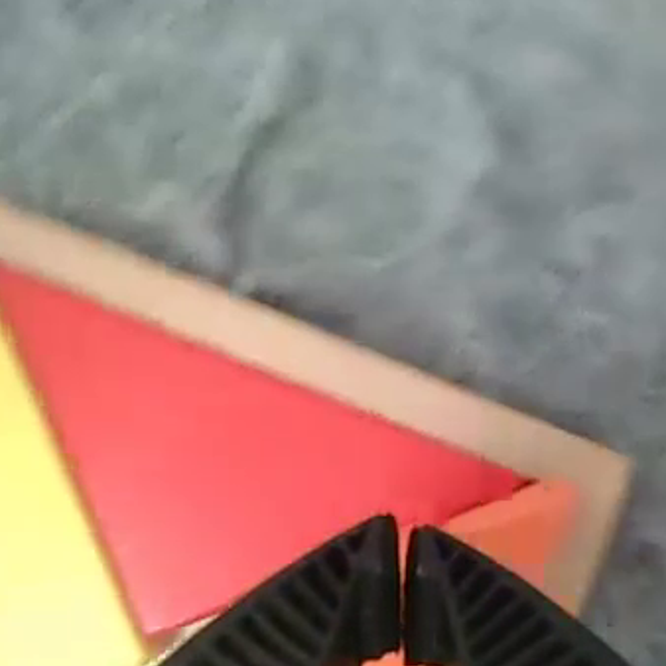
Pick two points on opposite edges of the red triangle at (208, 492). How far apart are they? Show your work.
Actual span ≈ 4.7 cm
Edge pixels: (152, 631), (259, 370)
Span in pixels = √((259 − 152)² + (631 − 370)²) = 282 px
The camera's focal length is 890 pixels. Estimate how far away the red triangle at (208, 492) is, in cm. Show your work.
Depth = focal length × actual span ÷ span in pixels = 890 × 4.7 ÷ 282 = 14.8 cm
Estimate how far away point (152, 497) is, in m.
0.149
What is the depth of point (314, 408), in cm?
14.9
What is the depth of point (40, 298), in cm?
15.0
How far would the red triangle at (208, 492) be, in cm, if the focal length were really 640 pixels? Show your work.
Depth = focal length × actual span ÷ span in pixels = 640 × 4.7 ÷ 282 = 10.7 cm
